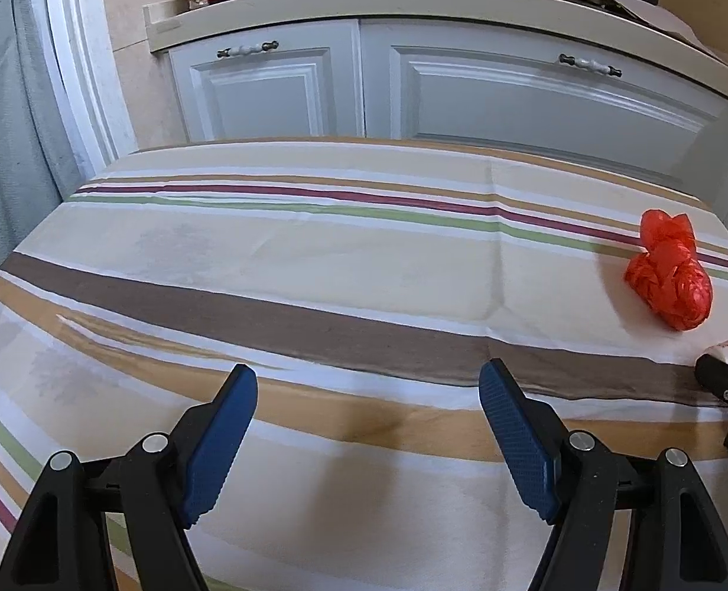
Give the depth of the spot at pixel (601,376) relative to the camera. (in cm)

roughly 15.1 centimeters

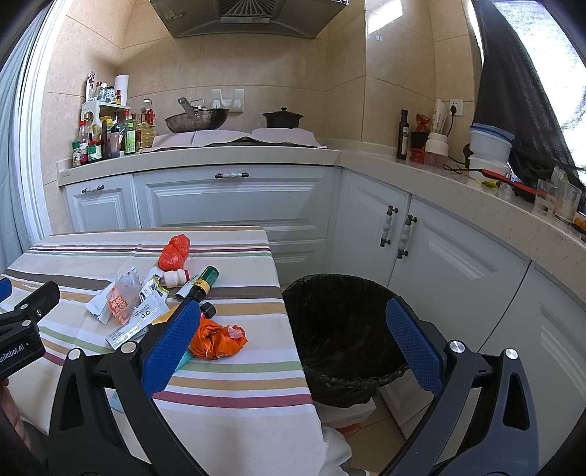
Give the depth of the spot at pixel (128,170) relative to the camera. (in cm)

roughly 63.2 centimeters

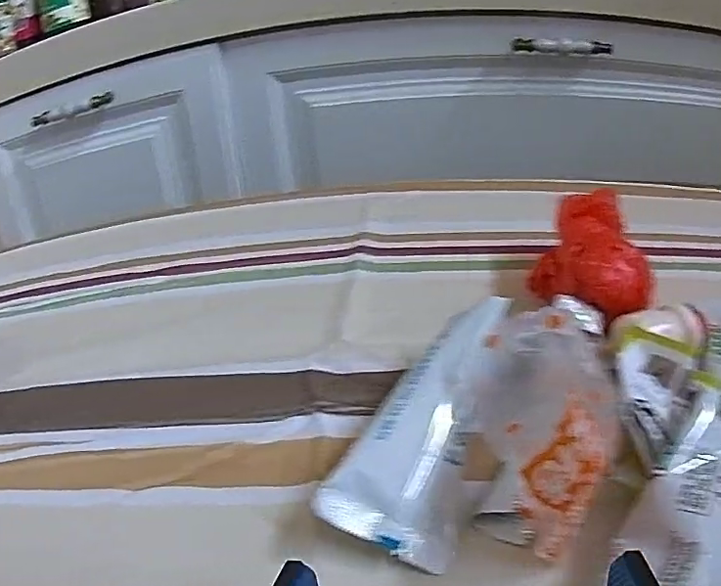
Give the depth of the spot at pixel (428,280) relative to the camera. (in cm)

roughly 31.1 centimeters

